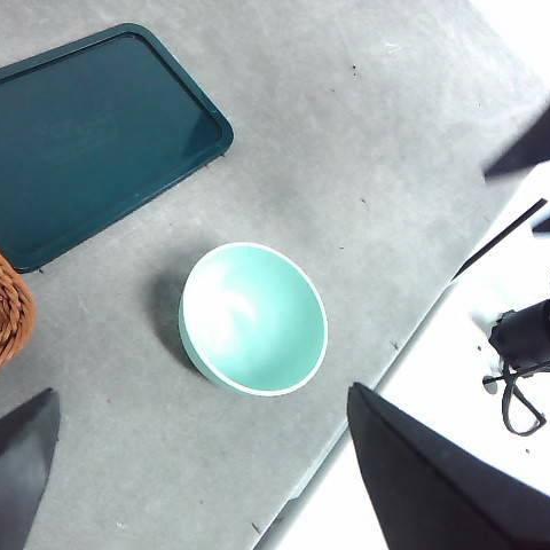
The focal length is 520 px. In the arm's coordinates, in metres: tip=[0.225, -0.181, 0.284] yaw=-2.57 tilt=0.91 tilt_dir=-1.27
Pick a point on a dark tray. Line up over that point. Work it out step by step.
Dark tray: pixel (65, 138)
Where the gripper would land: (78, 506)
Gap right in the image ≈ -0.045 m
Gap up in the image ≈ 0.288 m
Image right, in the arm's axes = (cos(yaw), sin(yaw)) = (cos(-2.57), sin(-2.57)) = (-0.841, -0.541)
Image up, in the arm's axes = (-sin(yaw), cos(yaw)) = (0.541, -0.841)
Move = gap right × image right + gap up × image up = -0.045 × (-0.841, -0.541) + 0.288 × (0.541, -0.841) = (0.194, -0.218) m
Goal = tip + move = (0.225, -0.181) + (0.194, -0.218) = (0.419, -0.399) m
Length of the move = √(0.194² + (-0.218)²) = 0.292 m
Lined up to begin with (within 0.02 m)? 0.292 ≥ 0.02, so no
